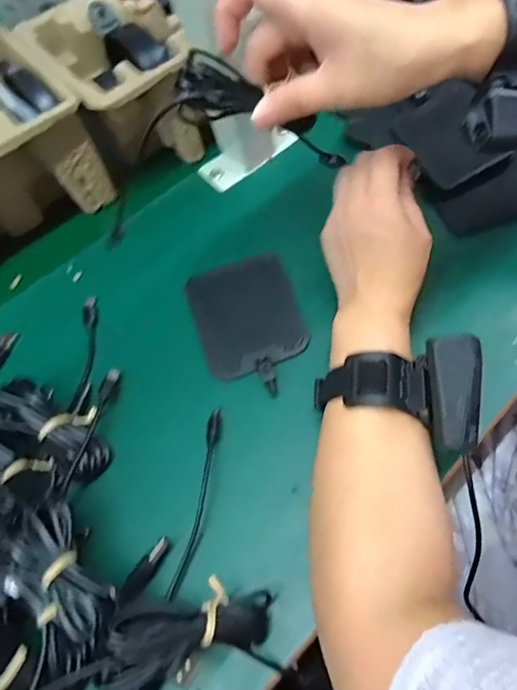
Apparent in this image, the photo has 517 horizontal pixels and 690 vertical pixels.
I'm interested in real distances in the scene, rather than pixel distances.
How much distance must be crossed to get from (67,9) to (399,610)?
1.761 ft

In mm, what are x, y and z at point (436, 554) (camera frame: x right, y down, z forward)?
(100, 112, 256)

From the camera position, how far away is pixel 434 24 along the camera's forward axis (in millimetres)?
233

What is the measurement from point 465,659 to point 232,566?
0.533 ft

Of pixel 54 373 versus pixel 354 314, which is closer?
pixel 354 314

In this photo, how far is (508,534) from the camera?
39.1 centimetres

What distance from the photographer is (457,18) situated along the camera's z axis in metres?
0.231

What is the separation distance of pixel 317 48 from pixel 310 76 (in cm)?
1.4

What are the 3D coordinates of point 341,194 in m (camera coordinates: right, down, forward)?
(0.064, -0.112, 0.335)

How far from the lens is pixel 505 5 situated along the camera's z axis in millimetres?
226

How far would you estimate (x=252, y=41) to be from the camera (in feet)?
0.879

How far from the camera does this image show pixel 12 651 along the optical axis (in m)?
0.296

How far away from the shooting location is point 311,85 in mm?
257

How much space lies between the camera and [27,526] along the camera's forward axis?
308mm

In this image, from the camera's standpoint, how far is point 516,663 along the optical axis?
0.630 ft

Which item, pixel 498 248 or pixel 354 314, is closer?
pixel 354 314

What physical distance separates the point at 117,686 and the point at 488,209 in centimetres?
41.4

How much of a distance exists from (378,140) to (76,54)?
0.286 metres

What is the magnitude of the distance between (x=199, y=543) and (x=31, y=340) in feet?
0.698

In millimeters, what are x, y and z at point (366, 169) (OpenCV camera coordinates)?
(78, -122, 312)
